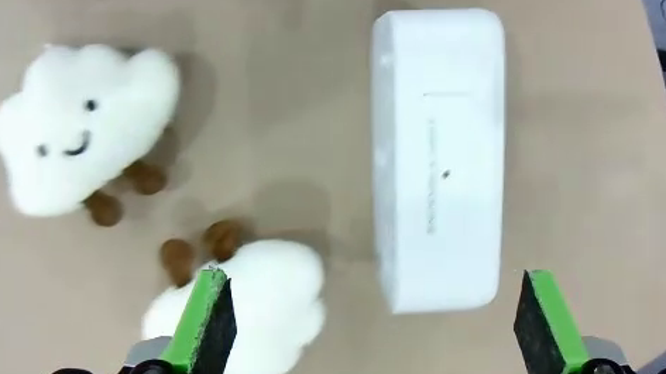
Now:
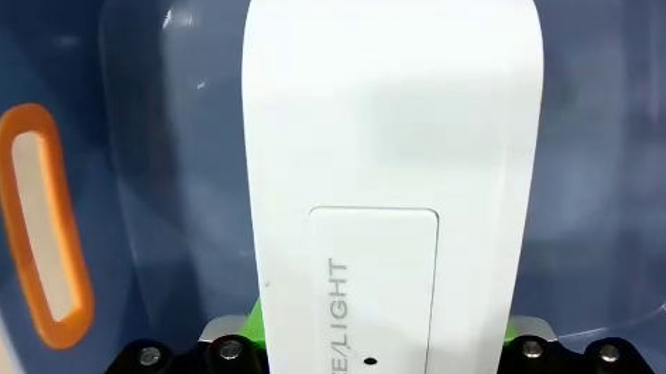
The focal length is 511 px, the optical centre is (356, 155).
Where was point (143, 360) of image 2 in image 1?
on the gripper
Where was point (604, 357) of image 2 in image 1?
on the gripper
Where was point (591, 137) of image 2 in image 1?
out of view
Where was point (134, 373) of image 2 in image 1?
on the gripper
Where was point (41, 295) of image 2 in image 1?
out of view
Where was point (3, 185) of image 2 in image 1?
out of view
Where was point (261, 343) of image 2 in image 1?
on the gripper
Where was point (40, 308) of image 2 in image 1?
out of view
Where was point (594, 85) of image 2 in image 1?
out of view
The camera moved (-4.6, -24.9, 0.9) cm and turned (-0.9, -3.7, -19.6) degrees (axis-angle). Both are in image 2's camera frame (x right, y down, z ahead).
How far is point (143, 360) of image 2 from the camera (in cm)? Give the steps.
Same point in image 1: it moves with the camera, so can't triangulate
Estimated depth ≈ 10.4 cm
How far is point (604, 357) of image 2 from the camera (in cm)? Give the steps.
Same point in image 1: it moves with the camera, so can't triangulate
Estimated depth ≈ 10.3 cm
